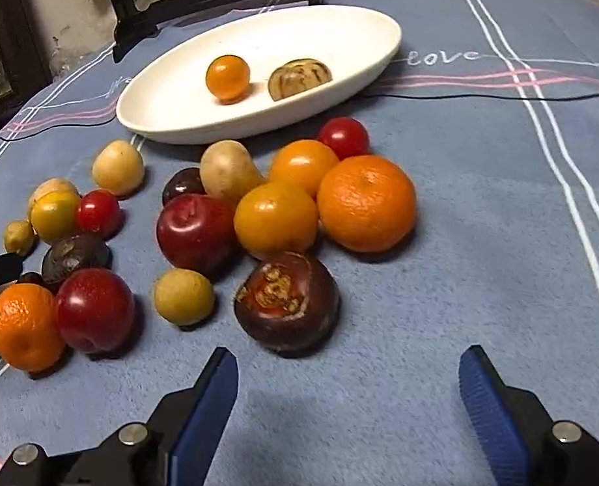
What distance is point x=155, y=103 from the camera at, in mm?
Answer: About 349 millimeters
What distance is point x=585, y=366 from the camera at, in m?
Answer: About 0.115 meters
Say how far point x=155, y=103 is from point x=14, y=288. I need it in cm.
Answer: About 23.9 centimeters
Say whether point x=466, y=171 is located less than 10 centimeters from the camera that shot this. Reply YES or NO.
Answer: NO
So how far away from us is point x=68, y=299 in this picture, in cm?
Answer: About 15.8 centimeters
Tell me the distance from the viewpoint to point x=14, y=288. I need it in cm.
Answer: About 16.6 centimeters
